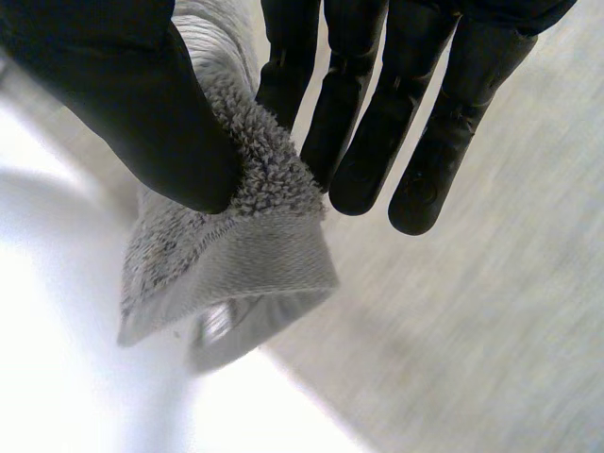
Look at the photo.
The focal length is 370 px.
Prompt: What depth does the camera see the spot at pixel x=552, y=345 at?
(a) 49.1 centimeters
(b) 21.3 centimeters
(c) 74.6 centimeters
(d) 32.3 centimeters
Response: a

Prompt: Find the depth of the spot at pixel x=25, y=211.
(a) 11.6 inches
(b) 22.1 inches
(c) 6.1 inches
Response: b

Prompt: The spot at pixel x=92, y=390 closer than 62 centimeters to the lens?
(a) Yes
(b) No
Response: a

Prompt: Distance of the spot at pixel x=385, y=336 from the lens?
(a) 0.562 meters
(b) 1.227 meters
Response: a

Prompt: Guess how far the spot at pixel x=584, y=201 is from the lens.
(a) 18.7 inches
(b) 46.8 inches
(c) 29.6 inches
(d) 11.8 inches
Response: a

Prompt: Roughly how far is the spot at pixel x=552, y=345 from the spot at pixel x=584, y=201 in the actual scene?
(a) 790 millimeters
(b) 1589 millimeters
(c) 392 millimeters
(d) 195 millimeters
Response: d

